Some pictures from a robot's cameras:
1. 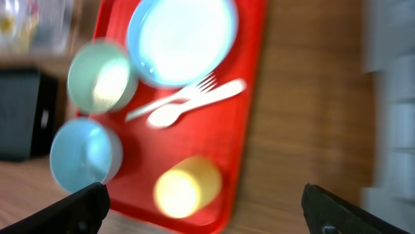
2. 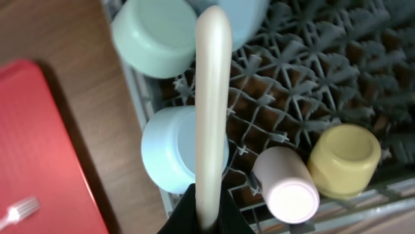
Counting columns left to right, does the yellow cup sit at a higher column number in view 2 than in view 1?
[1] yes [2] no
[1]
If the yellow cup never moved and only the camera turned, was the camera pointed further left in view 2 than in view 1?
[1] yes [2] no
[1]
